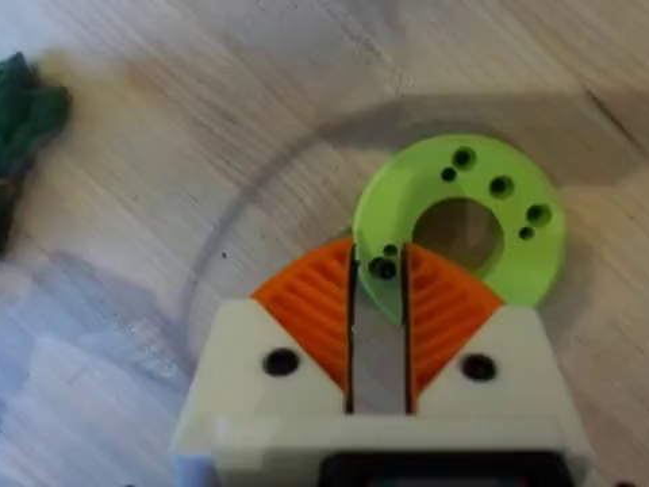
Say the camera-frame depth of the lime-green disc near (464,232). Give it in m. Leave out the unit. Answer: 0.216
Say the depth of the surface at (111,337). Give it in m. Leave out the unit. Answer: 0.263
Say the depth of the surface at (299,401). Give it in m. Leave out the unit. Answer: 0.125
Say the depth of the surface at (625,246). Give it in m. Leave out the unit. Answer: 0.208
